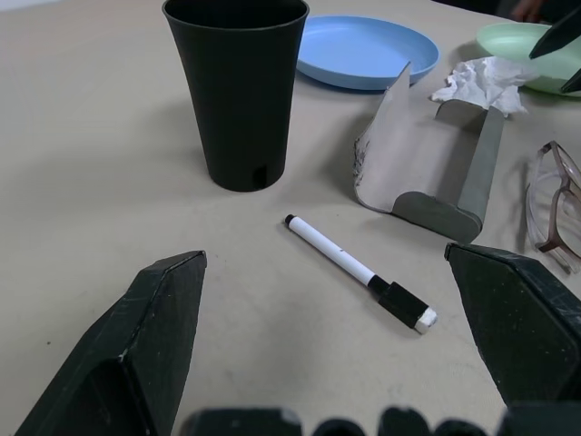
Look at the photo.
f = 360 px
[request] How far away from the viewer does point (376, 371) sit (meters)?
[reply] 0.175 m
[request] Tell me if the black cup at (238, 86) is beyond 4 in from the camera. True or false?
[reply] True
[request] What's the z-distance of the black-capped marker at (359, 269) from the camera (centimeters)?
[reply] 20.1 cm
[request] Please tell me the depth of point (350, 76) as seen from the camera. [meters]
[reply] 0.343 m
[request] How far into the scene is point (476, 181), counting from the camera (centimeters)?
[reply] 23.4 cm
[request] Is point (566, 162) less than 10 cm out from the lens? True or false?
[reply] False
